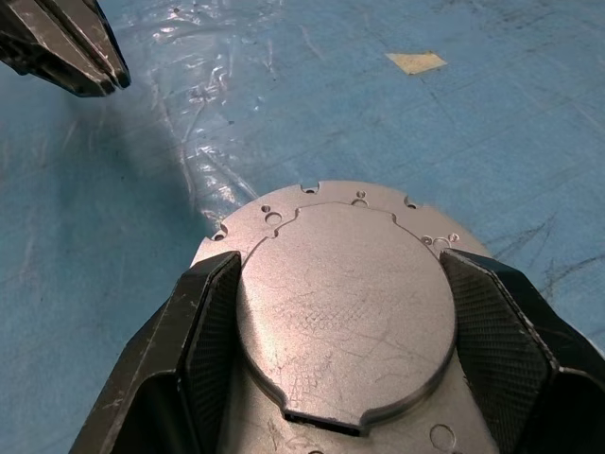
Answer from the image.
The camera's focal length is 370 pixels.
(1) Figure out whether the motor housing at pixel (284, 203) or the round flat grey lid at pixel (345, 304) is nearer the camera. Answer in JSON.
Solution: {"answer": "round flat grey lid"}
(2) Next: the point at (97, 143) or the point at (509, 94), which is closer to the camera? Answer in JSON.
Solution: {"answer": "point at (509, 94)"}
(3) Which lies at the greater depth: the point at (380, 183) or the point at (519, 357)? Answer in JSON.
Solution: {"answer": "point at (380, 183)"}
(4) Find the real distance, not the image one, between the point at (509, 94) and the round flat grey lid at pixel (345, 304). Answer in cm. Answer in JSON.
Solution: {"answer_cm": 17}
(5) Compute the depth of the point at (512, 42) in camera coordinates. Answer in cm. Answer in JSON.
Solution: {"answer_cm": 22}
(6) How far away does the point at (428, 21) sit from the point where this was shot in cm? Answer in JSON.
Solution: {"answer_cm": 24}
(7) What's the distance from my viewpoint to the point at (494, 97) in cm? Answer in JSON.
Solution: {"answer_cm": 19}
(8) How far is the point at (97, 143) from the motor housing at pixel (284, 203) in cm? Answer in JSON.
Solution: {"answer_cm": 16}
